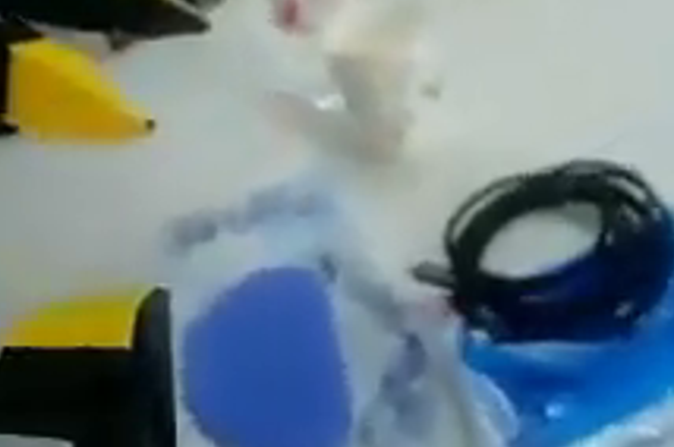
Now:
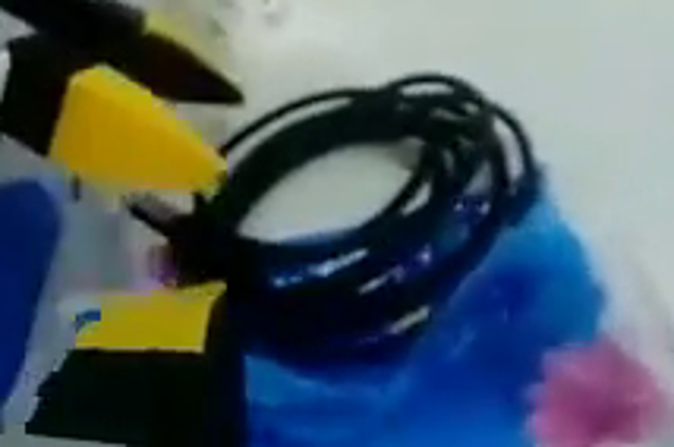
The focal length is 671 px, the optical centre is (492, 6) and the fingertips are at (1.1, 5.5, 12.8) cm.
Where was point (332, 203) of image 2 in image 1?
[540, 248]
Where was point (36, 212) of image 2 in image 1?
[303, 288]
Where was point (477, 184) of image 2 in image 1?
[637, 226]
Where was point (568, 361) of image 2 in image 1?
out of view
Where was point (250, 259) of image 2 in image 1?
[506, 290]
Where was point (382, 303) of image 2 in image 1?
[603, 302]
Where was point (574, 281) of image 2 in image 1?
out of view
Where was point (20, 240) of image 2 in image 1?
[299, 313]
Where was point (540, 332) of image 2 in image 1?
out of view
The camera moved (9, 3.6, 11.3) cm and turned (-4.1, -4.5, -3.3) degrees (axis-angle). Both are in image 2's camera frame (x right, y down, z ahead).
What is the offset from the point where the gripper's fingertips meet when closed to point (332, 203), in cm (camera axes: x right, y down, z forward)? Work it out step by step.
Match in image 1: (540, 248)
Lens distortion: small
With the camera's turn undone = (540, 248) rotated by (4.1, 4.5, 3.3) degrees = (579, 200)
Shift in x = 579 - 332 = 247 px
Pixels from centre = 579 - 492 = 87 px
Depth = (focal length × move right - pixels from centre × move ahead) / shift = (671 × 9 - 87 × 11.3) / 247 = (6039 - 983.1) / 247 = 5055.9 / 247 = 20.5 cm
Right of the camera ≈ -5.2 cm
Down from the camera ≈ 6.4 cm
From the fingertips = (right, down, depth) - fingertips = (-5.2, 6.4, 20.5) - (1.1, 5.5, 12.8) = (-6.3, 0.9, 7.7) cm
Is that point where the fingertips would close? no
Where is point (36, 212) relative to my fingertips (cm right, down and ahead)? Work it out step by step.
Match in image 1: (303, 288)
Lens distortion: too large to triangulate
Depth by eye ≈ 19.1 cm
Right of the camera ≈ -16.4 cm
Down from the camera ≈ 7.4 cm
From the fingertips = (right, down, depth) - fingertips = (-16.4, 7.4, 19.1) - (1.1, 5.5, 12.8) = (-17.5, 1.9, 6.3) cm
Is that point where the fingertips would close? no
